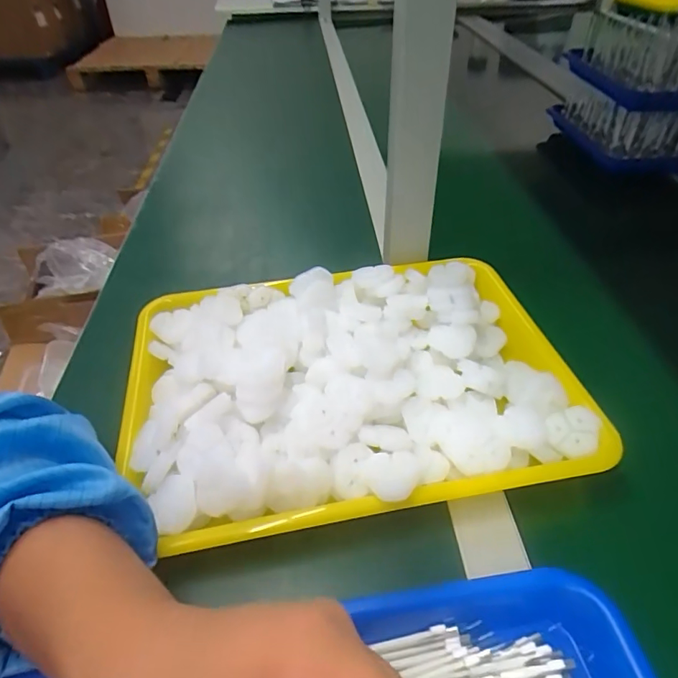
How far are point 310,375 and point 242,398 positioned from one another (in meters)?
0.058

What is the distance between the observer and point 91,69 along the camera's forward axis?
232.5 cm

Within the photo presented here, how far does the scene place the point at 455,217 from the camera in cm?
122.2

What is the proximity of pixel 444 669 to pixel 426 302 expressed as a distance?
0.259m

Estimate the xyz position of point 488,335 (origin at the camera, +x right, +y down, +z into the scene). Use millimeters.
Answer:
(129, -3, 426)

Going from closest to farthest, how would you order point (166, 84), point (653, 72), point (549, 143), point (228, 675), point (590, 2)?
1. point (228, 675)
2. point (653, 72)
3. point (549, 143)
4. point (590, 2)
5. point (166, 84)

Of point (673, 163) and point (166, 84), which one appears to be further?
point (166, 84)

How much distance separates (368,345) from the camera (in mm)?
370

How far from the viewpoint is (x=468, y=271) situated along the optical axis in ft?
1.561

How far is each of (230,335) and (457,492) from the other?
0.220 metres

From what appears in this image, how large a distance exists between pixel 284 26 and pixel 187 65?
1.063 metres

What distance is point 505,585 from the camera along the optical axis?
264mm

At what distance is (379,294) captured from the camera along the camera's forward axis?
42.0cm

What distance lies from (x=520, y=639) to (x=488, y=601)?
0.075ft

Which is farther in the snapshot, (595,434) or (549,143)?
(549,143)

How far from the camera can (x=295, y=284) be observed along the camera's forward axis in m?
0.447

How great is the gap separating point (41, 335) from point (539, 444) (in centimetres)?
81.4

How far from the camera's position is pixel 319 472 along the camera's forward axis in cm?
31.4

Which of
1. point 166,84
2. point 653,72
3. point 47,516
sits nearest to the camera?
point 47,516

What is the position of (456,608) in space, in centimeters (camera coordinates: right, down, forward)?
(6.2, 14.2, 26.1)

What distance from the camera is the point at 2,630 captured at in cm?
23.0

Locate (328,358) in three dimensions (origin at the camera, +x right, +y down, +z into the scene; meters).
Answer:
(-0.008, 0.014, 0.368)

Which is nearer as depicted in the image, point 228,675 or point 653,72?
point 228,675
